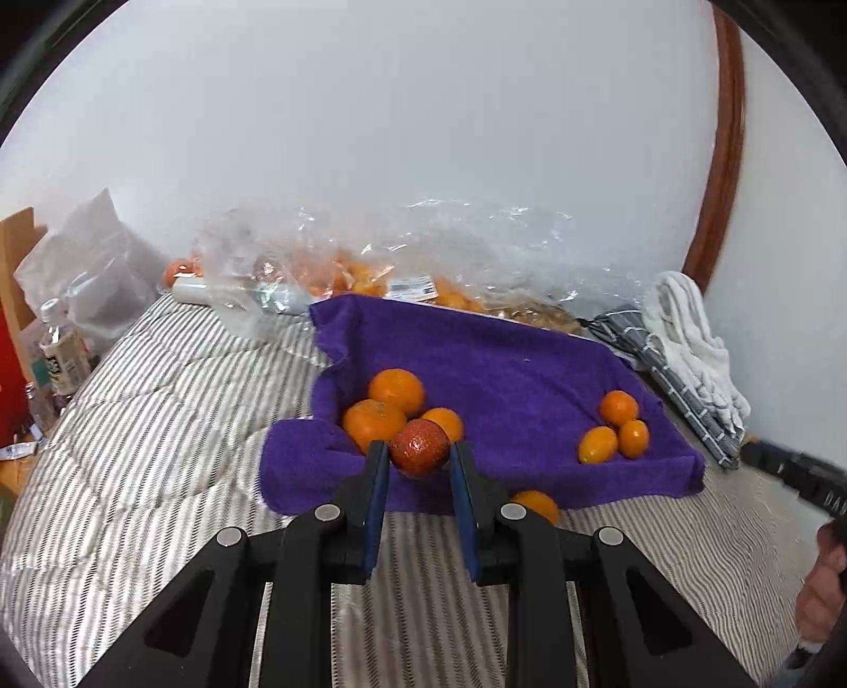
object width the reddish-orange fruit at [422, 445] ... 2.2cm
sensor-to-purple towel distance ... 30.9cm
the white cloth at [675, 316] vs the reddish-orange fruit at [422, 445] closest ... the reddish-orange fruit
